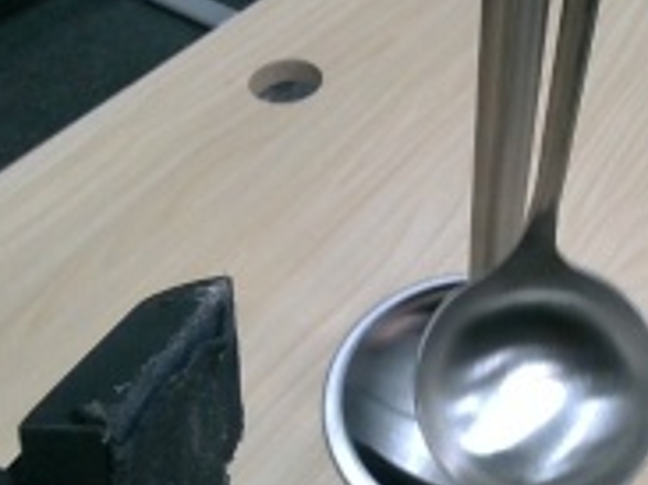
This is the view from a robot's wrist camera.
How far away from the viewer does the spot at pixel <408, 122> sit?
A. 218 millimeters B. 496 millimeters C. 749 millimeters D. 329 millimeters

B. 496 millimeters

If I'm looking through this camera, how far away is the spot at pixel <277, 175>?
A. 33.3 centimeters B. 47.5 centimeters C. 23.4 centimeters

B. 47.5 centimeters

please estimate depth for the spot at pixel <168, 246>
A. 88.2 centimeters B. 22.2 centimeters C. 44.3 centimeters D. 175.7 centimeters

C. 44.3 centimeters

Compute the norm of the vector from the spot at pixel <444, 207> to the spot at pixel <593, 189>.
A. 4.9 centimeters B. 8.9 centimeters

B. 8.9 centimeters

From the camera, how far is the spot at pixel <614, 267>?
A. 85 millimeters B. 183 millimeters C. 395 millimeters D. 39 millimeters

C. 395 millimeters

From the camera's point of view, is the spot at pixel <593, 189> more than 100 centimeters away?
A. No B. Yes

A. No

